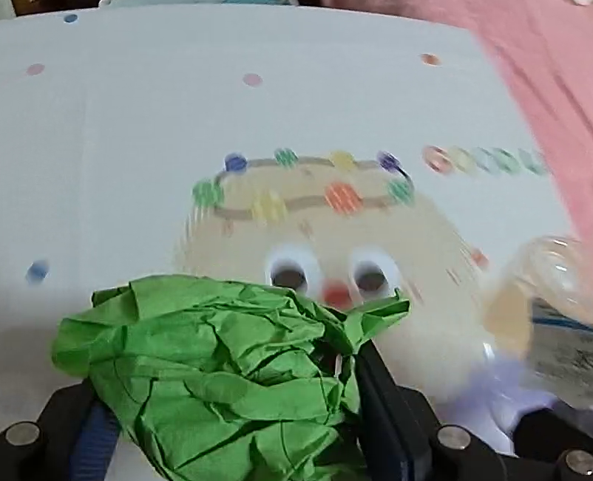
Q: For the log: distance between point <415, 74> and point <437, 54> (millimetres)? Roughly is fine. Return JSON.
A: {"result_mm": 45}
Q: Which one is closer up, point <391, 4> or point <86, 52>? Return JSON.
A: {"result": "point <86, 52>"}
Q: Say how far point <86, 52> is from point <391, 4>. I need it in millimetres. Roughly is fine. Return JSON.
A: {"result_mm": 529}
